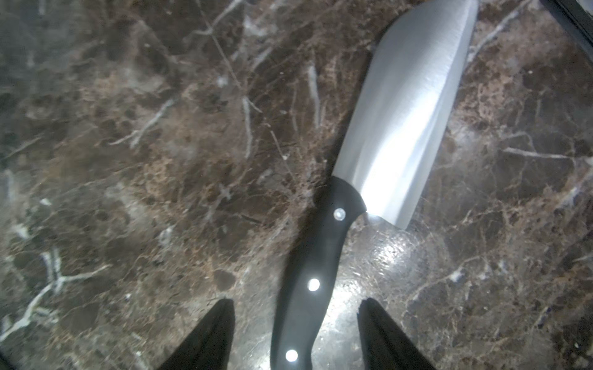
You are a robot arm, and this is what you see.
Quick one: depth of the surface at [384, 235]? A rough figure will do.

~16 cm.

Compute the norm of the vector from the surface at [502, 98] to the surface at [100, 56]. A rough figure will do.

~29 cm.

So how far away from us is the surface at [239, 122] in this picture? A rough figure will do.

~15 cm.

